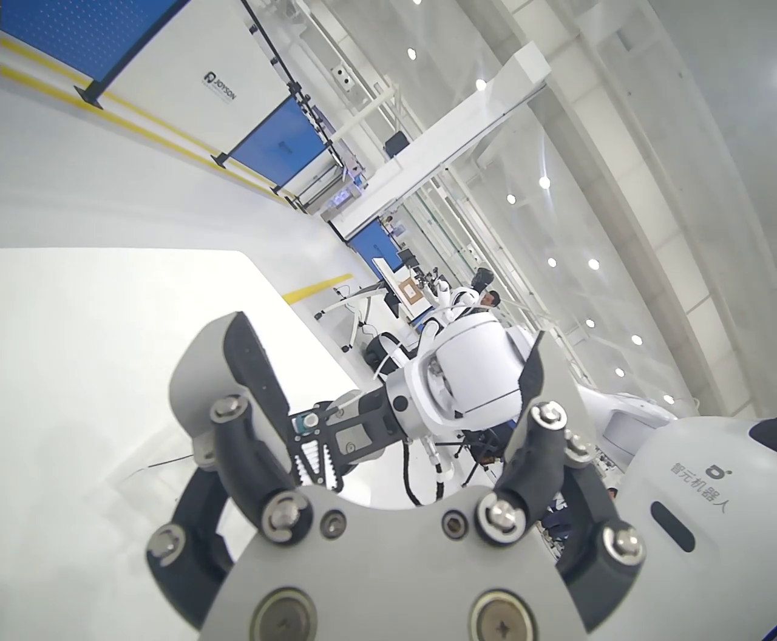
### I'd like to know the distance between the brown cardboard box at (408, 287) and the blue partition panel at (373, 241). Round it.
approximately 2.96m

